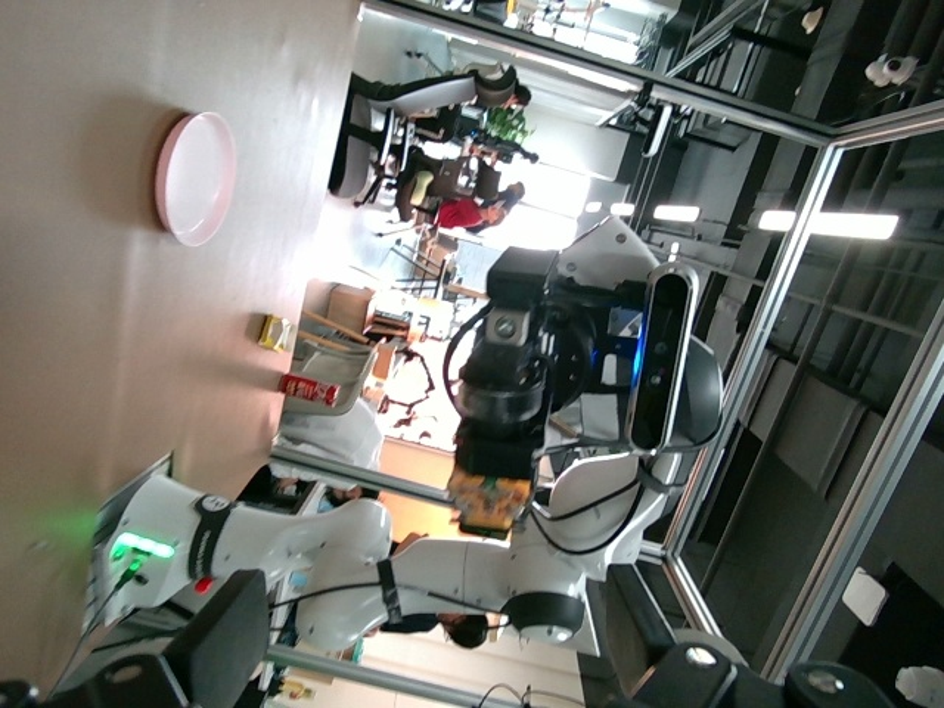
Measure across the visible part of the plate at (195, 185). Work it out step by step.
Physical span ≈ 18.2 cm
Opposite edges: (188, 245), (203, 112)
Span in the image = √((203 − 188)² + (245 − 112)²) = 134 px
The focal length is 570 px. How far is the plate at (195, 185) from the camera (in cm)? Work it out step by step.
Depth = focal length × physical span ÷ span in the image = 570 × 18.2 ÷ 134 = 77.4 cm
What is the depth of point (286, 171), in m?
1.15
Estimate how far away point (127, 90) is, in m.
0.62
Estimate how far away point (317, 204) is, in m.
1.42
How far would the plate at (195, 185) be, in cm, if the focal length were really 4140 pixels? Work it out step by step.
Depth = focal length × physical span ÷ span in the image = 4140 × 18.2 ÷ 134 = 562.3 cm
